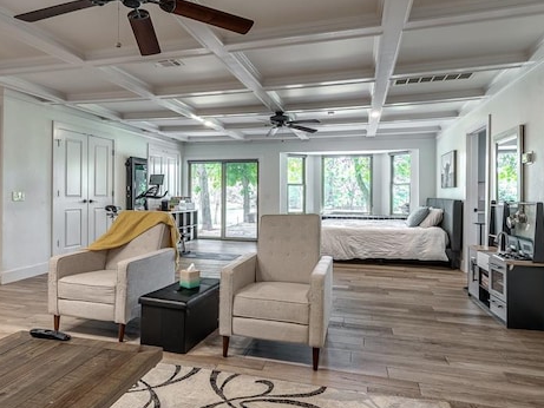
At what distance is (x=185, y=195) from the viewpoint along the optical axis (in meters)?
9.56

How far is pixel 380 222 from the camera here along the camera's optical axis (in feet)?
26.2

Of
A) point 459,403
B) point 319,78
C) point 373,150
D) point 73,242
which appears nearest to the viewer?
point 459,403

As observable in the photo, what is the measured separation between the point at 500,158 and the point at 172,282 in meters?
4.02

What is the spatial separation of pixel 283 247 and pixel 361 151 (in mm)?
5959

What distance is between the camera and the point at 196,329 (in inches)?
117

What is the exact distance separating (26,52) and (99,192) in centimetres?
317

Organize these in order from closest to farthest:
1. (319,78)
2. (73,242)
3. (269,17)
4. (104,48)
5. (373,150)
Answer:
(269,17)
(104,48)
(319,78)
(73,242)
(373,150)

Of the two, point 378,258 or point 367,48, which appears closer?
point 367,48

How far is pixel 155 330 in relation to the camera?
2842 millimetres

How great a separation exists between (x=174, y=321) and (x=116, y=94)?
3515 mm

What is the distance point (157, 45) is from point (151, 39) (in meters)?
0.11

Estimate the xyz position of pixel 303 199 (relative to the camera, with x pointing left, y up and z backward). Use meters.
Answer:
(-0.78, 0.11, -9.66)

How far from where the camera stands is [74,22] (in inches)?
116

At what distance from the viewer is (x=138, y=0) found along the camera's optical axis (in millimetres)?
1992

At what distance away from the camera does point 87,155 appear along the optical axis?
20.1 feet

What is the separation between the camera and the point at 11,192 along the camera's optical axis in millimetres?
4726

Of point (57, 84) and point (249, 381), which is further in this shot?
point (57, 84)

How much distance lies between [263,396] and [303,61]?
3.13m

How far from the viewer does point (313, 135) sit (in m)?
8.27

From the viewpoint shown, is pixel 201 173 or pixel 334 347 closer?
pixel 334 347

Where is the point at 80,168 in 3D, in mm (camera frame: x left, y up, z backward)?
(3119, 586, -5958)

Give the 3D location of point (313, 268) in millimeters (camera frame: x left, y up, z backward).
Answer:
(-327, -522, -3147)
